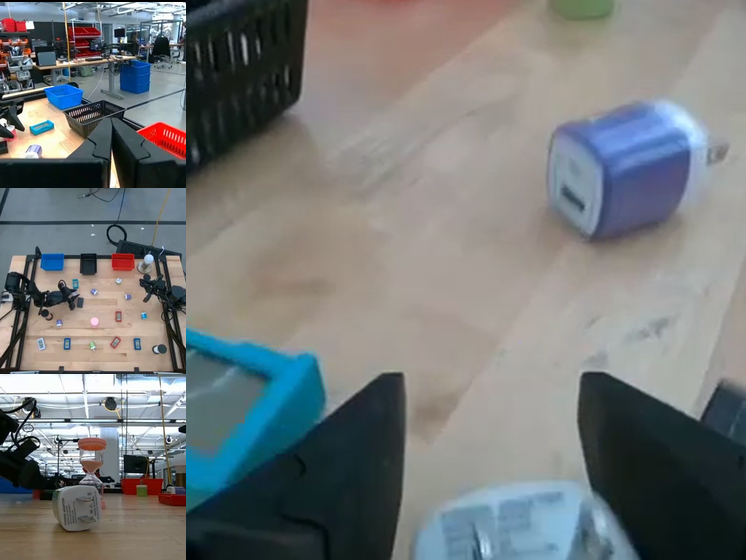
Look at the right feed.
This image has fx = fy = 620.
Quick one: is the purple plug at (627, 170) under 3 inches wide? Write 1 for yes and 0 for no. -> 1
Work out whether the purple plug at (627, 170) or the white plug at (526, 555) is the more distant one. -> the purple plug
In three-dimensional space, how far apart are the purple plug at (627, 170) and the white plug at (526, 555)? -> 11.6 centimetres
